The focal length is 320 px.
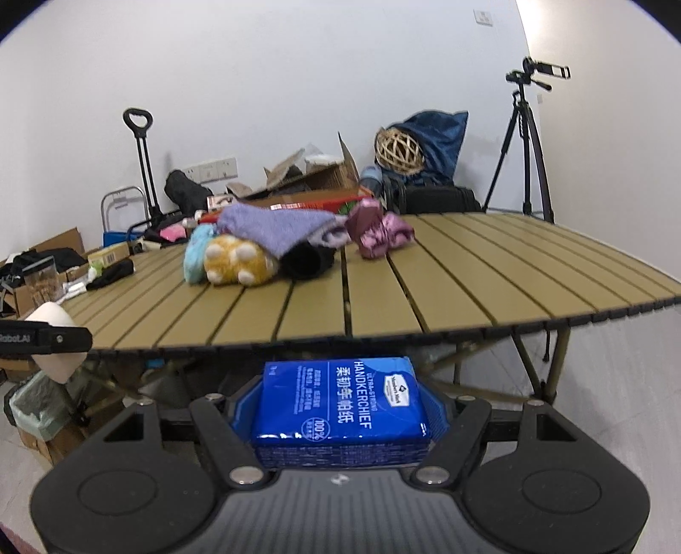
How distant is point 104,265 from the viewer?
2.157 ft

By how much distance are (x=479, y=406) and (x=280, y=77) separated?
55.47 inches

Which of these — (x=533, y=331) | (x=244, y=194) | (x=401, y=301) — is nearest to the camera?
(x=533, y=331)

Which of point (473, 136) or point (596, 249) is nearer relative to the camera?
point (596, 249)

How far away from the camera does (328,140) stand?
1170mm

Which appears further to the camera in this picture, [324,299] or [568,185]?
[568,185]

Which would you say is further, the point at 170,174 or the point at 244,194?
the point at 170,174

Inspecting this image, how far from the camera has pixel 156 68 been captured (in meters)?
0.96

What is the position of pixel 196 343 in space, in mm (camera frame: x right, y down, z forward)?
(-127, 31, 254)

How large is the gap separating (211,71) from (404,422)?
1523mm

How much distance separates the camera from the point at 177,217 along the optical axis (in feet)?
3.23

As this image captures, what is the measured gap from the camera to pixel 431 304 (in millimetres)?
278

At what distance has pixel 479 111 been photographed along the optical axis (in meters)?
1.10

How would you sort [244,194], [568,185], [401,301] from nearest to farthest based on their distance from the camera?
[401,301] → [244,194] → [568,185]

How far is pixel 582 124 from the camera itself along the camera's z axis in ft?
5.46

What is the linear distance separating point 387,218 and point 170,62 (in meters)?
1.41

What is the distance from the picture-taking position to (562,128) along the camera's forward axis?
190.4 centimetres

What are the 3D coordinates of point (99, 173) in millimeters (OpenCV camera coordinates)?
(-1225, -677, 1138)

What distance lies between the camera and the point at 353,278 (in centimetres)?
35.8

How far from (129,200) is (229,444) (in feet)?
5.30

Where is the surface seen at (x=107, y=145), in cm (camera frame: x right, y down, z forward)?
(-116.4, -80.1, 108.7)

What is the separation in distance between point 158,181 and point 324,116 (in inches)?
31.63

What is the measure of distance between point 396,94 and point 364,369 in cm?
133.9
